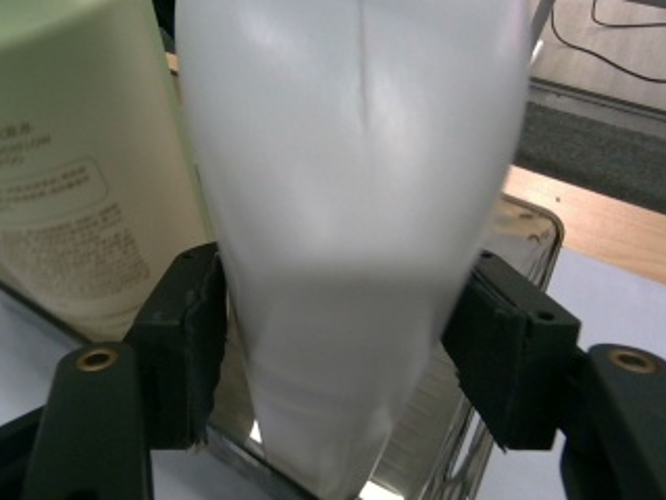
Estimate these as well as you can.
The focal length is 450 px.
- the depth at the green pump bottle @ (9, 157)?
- Depth: 0.101 metres.
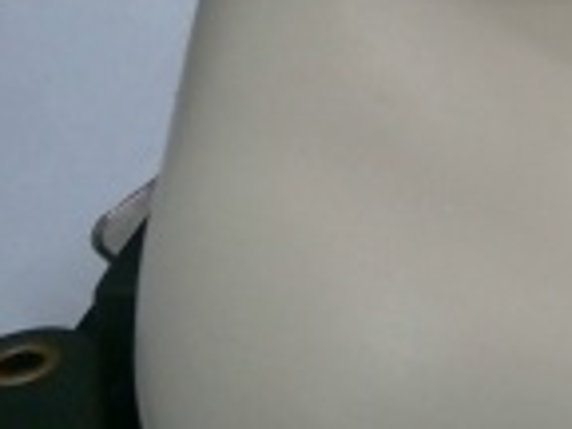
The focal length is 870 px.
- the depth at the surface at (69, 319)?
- Depth: 0.383 metres.
